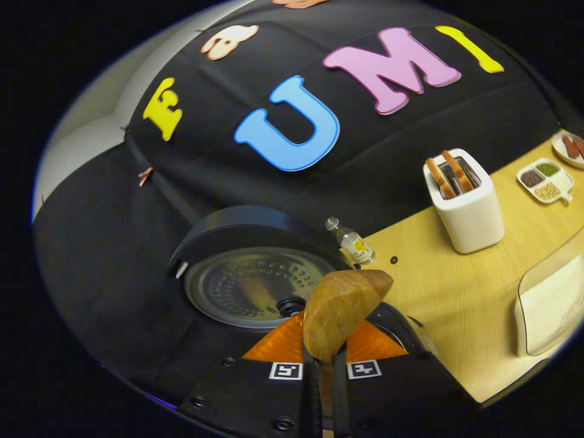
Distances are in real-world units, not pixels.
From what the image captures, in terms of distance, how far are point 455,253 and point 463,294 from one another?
0.12 m

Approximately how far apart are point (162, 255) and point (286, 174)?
0.78 m

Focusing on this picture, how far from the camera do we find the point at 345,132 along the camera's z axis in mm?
508

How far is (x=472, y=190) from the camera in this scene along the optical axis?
21.9 cm

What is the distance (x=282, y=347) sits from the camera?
8.1 centimetres

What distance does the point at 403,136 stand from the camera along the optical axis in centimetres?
44.9

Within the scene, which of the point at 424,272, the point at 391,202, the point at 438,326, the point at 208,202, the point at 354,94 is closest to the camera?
the point at 438,326

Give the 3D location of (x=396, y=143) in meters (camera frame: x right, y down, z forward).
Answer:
(0.295, -0.257, 0.470)

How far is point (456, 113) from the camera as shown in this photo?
33.2cm

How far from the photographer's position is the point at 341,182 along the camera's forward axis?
0.60 metres

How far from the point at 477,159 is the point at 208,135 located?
92.0cm

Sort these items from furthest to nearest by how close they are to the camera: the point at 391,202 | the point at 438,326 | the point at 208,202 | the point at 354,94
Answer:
1. the point at 208,202
2. the point at 391,202
3. the point at 354,94
4. the point at 438,326

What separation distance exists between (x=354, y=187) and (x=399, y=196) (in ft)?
0.51

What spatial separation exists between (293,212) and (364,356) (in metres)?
0.64

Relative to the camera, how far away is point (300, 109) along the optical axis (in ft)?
1.65

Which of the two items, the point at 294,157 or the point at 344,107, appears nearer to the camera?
the point at 344,107

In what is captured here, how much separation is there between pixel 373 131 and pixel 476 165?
1.042 feet

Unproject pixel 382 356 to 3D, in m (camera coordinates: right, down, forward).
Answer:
(0.040, 0.076, 0.063)

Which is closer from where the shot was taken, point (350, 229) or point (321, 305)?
point (321, 305)

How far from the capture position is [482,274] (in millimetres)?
221

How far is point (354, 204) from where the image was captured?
633 mm

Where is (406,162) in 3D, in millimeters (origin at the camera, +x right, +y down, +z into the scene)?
(335, -199, 489)
